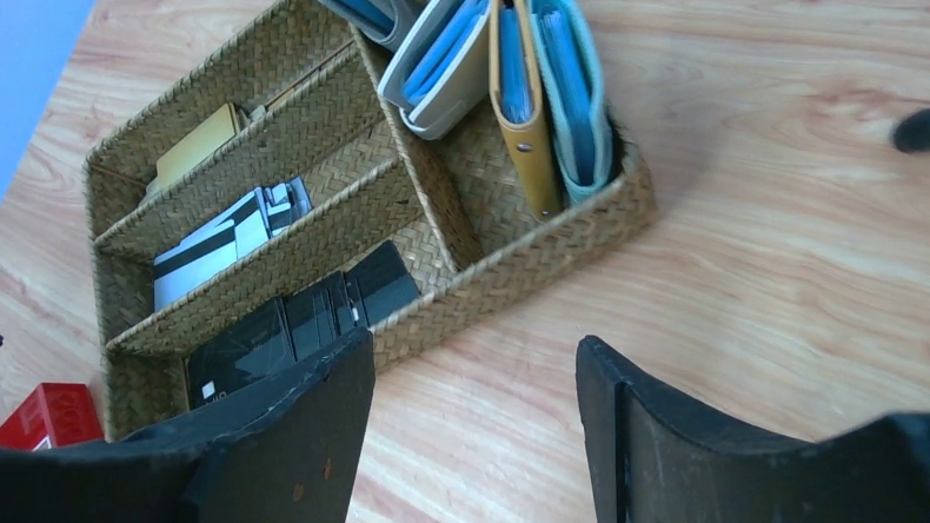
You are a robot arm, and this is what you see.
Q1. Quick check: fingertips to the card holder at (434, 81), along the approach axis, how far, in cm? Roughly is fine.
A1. Approximately 14 centimeters

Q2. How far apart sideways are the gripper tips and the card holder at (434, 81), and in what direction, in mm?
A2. Left 22 millimeters

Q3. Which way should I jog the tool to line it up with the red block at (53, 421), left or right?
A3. Left

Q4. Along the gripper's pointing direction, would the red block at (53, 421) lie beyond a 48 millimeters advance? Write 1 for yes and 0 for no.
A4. 1

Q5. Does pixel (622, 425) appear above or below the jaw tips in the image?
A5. Below

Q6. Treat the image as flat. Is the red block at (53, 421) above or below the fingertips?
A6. Below

